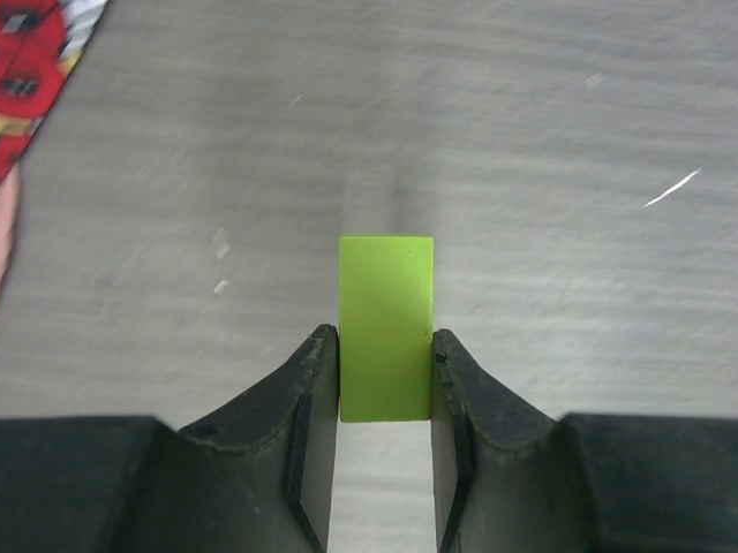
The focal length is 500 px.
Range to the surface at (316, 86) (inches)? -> Approximately 7.5 inches.
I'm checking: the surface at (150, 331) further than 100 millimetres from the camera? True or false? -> True.
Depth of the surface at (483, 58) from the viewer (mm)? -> Approximately 190 millimetres.
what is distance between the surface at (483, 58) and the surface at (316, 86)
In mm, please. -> Approximately 65 millimetres.
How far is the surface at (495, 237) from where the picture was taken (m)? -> Approximately 0.204 metres.
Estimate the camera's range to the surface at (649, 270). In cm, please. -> Approximately 20.8 centimetres.
